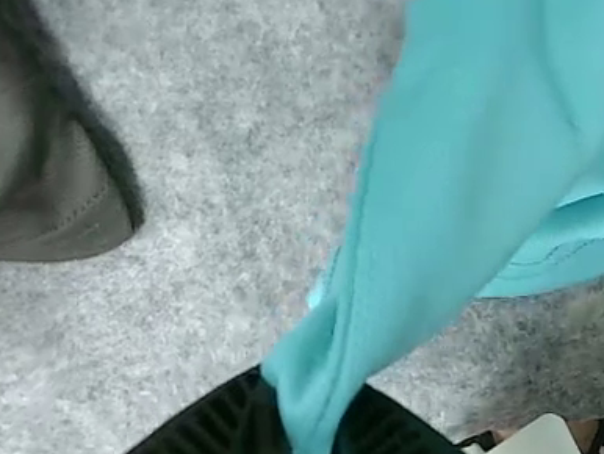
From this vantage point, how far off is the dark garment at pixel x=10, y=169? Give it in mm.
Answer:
about 179 mm
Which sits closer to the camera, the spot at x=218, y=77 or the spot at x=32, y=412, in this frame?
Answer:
the spot at x=218, y=77
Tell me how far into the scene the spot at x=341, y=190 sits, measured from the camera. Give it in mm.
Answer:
about 204 mm
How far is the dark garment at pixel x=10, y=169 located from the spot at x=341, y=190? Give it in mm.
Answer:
about 87 mm
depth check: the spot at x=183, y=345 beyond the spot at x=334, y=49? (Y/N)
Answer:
Y
